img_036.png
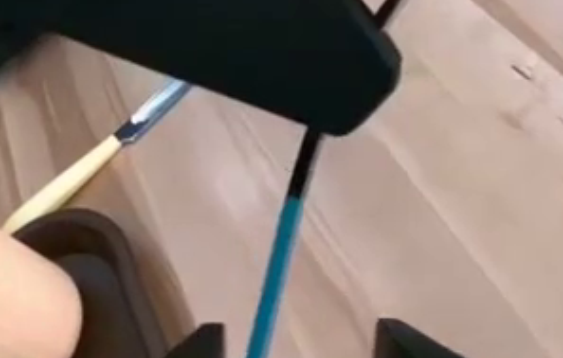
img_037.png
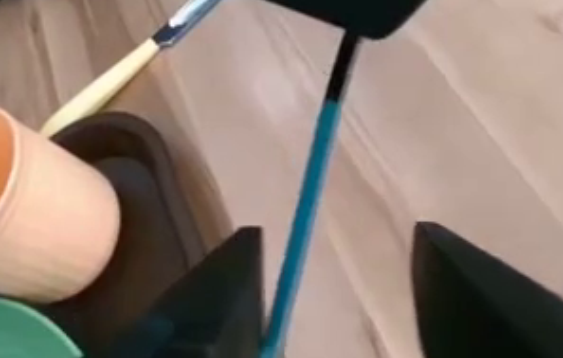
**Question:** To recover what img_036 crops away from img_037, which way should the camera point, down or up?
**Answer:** Down.

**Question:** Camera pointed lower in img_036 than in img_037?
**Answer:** No.

